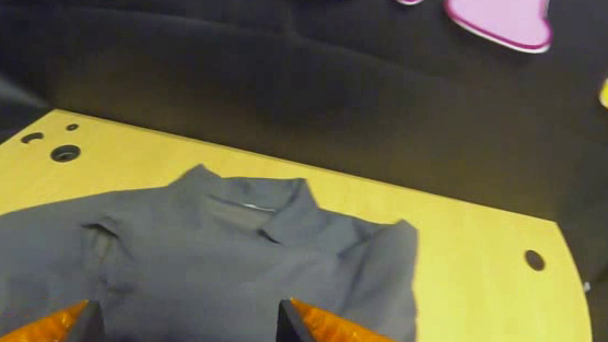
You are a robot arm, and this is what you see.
> Compared to point <37, 266>, how much farther from the lens is point <54, 137>, in centimetres? A rough figure will do. Tell me briefly.
21cm, approximately.
> Compared to point <238, 217>, how much farther from the lens is point <62, 101>, in centimetres? A rough figure will do. Tell me briefly.
8cm, approximately.
> What's the length of the vector from point <238, 217> to point <62, 101>, in centimetres? A rough figure will do. Tell me briefly.
Roughly 43cm in a straight line.
> Tell me the distance from the viewpoint to point <97, 87>. [centimetres] A rough figure will do. Tell me briefly.
49cm, roughly.
> Depth to point <370, 208>, please. [centimetres] A rough figure will do. Tell me briefly.
It's about 55cm away.
> Quick check: how far is point <97, 87> from point <54, 137>, in centimetres? A rough figure will do. Tell me briefly.
They're about 14cm apart.
